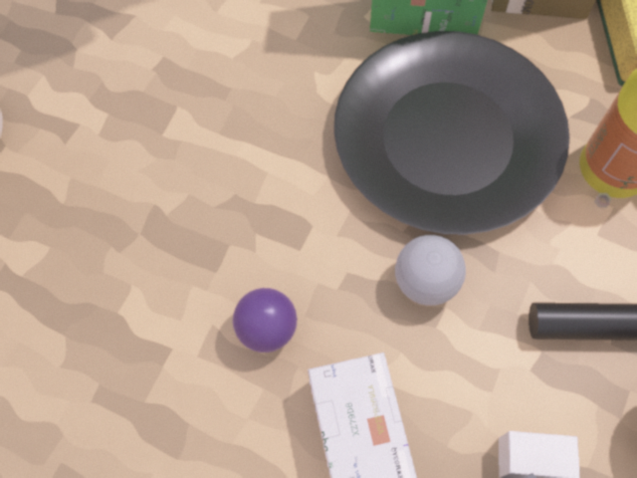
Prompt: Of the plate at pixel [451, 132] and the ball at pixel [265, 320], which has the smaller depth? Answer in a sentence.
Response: That's the ball.

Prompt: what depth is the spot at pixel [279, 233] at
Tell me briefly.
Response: Close to 53.3 cm.

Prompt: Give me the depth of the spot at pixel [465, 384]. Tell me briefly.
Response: Roughly 48.9 cm.

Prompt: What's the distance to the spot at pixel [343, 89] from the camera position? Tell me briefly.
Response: Looks like 55.7 cm.

